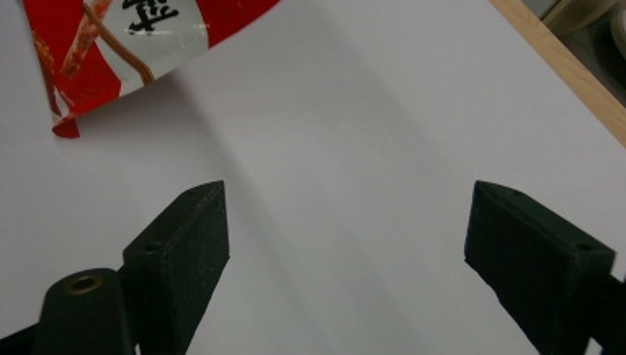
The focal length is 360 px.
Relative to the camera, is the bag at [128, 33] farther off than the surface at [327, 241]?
no

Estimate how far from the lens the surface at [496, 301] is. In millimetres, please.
The surface at [496, 301] sits about 224 millimetres away.

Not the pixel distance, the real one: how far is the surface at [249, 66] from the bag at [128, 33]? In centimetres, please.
It's about 9.6 centimetres.

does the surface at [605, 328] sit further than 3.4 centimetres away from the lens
yes

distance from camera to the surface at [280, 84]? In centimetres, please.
I'd estimate 26.3 centimetres.

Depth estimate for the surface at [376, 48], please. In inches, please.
The surface at [376, 48] sits about 12.0 inches away.

